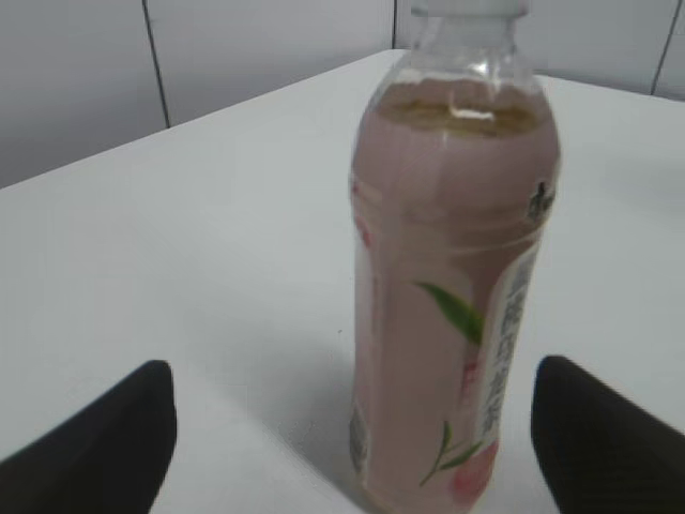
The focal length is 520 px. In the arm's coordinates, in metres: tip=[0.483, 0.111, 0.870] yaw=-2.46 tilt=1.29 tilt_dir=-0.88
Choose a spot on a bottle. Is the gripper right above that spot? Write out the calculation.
Bottle: pixel (454, 269)
Spot straight below the gripper: below the picture
Offset right in the picture ≈ 0.028 m
Offset up in the picture ≈ 0.038 m
Picture right, in the arm's axes = (cos(yaw), sin(yaw)) = (cos(-2.46), sin(-2.46)) = (-0.777, -0.630)
Picture up, in the arm's axes = (-sin(yaw), cos(yaw)) = (0.630, -0.777)
Move = offset right × picture right + offset up × picture up = 0.028 × (-0.777, -0.630) + 0.038 × (0.630, -0.777) = (0.002, -0.047) m
New position = tip + move = (0.483, 0.111) + (0.002, -0.047) = (0.485, 0.064) m
Length of the move = √(0.002² + (-0.047)²) = 0.047 m
Lined up (within 0.02 m)? 0.047 ≥ 0.02, so no
